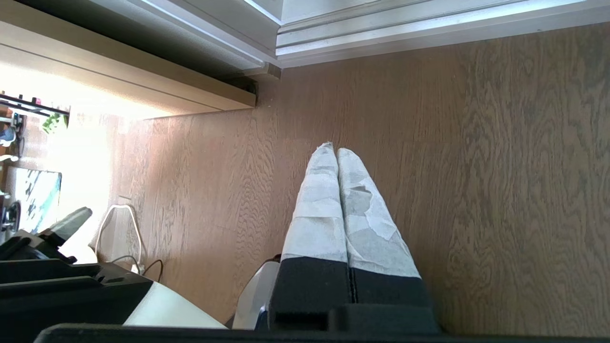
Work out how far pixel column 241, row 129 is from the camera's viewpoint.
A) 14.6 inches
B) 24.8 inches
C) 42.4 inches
C
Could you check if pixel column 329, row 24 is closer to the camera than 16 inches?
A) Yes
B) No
B
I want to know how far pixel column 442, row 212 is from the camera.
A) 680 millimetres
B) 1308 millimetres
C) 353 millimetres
A
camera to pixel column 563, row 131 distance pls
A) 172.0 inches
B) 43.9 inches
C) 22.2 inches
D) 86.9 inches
C
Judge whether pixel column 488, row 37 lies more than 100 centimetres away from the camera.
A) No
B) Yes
A
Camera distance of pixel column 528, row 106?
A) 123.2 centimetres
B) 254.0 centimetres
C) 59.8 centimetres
C
